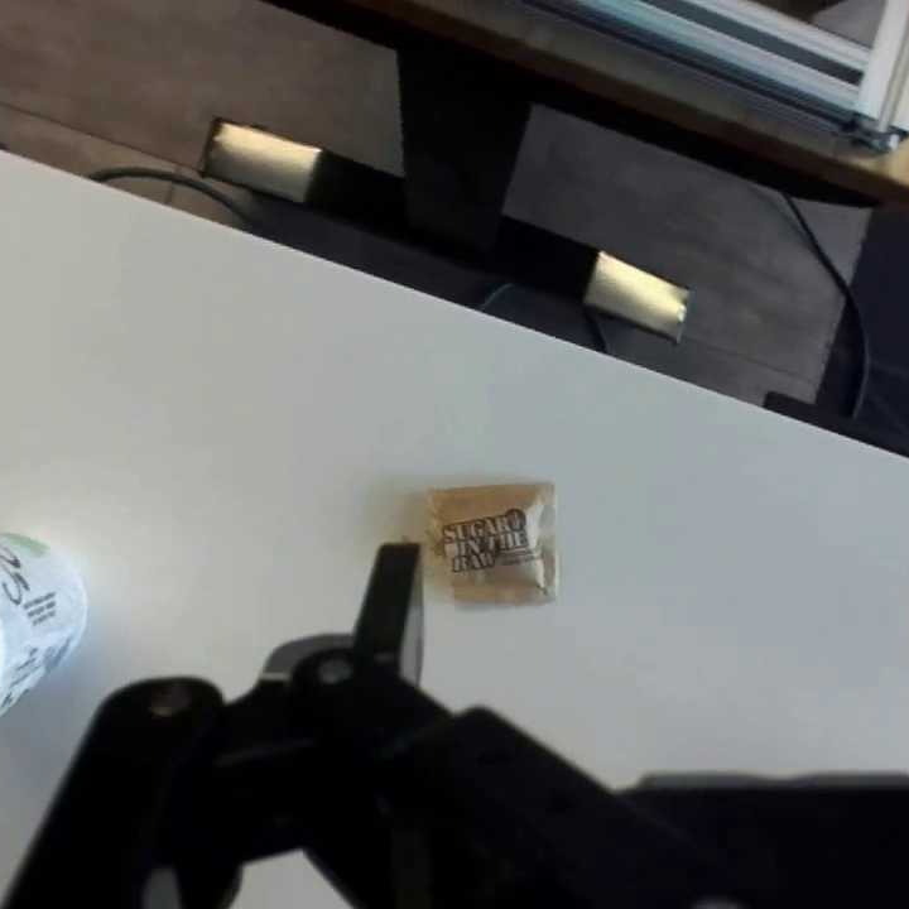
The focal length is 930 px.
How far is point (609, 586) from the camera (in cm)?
39.6
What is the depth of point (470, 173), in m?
0.84
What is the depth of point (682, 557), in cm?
39.9
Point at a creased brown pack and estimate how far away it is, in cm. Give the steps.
Position in the image: (491, 522)
Edges: (429, 544), (554, 544)
Span in pixels = 554 − 429 = 125 px
Real span ≈ 5.2 cm
Depth = focal length × real span ÷ span in pixels = 930 × 5.2 ÷ 125 = 38.7 cm
